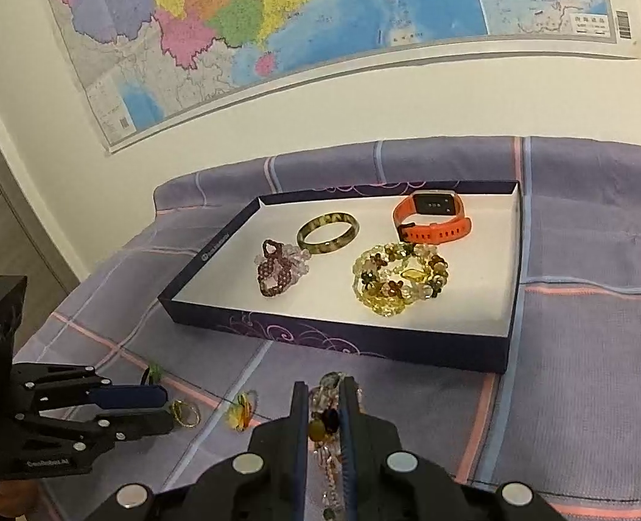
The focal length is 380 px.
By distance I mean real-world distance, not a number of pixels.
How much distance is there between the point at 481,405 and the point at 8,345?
0.298 m

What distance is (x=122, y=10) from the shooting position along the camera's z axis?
1.544 ft

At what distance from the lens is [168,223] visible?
1.865ft

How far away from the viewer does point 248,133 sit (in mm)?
537

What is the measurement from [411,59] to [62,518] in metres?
0.542

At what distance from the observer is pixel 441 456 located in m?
0.165

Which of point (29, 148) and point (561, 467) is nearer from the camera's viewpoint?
point (561, 467)

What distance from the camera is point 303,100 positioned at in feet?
1.514

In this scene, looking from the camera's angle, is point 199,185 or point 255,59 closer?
point 255,59

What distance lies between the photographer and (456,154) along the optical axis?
38.3 centimetres

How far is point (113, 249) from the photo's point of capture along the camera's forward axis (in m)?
1.075

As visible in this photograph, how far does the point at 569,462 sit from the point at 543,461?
0.048 ft

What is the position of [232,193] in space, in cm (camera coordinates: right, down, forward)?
(-14.2, -11.0, 58.9)

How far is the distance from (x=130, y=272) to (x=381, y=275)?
1.178ft

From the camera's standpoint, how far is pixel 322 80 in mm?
430

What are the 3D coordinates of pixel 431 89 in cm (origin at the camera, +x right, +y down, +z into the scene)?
(12.2, -19.3, 37.2)

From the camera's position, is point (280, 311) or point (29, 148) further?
point (29, 148)
